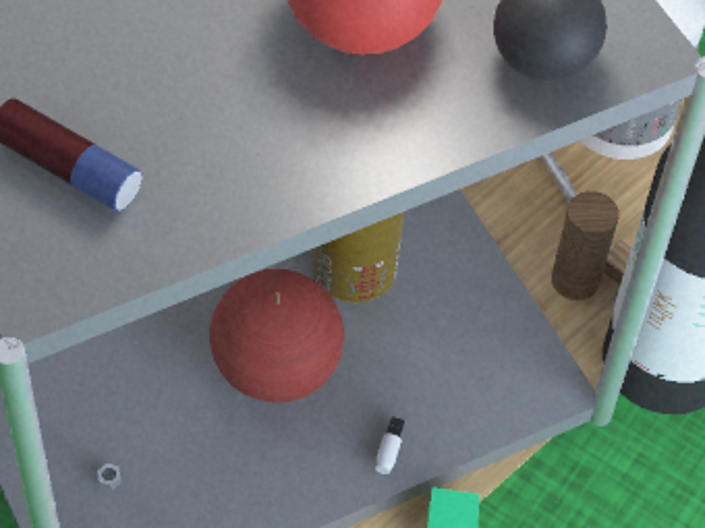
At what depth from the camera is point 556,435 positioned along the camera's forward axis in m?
1.159

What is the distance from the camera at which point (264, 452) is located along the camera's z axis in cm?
112.1

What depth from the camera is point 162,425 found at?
1.127 m

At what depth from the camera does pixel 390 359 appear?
1159 mm

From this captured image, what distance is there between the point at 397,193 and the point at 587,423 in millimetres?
370

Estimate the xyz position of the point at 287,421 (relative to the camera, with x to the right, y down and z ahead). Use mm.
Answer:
(-39, 94, 1133)

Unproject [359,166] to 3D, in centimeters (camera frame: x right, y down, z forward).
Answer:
(0.3, -4.3, 84.5)

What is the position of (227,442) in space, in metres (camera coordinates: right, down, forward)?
(-0.074, 0.106, 1.123)

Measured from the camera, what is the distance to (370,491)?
1.111 m

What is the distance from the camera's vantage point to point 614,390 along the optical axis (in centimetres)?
112.4

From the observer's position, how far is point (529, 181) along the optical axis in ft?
4.122

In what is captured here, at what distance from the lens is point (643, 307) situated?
1.048m

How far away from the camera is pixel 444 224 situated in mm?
1215
